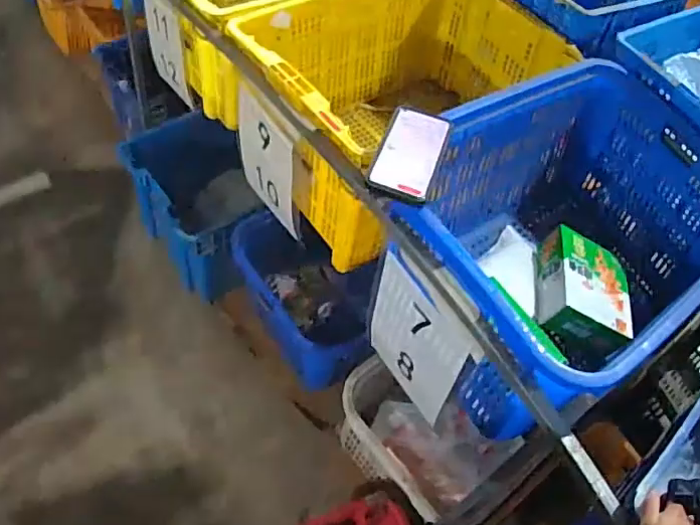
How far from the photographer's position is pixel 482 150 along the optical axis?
947mm

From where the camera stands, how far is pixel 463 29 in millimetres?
1269

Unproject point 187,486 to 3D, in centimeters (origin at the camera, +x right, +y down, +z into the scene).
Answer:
(-37.3, 54.2, 139.0)

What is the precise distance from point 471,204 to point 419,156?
30.1 cm

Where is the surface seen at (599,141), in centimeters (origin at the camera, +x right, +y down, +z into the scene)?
(49.4, -22.5, 111.7)

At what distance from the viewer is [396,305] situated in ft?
2.888

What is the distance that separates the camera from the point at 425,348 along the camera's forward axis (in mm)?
852

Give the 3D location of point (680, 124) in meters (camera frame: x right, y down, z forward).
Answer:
(0.619, -0.241, 0.996)

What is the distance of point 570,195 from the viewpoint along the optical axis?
120.0cm

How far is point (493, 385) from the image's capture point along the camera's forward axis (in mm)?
797

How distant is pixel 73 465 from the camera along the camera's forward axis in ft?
4.420

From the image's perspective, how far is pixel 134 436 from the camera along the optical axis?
143.5 centimetres

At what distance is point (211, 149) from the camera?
168.5 cm
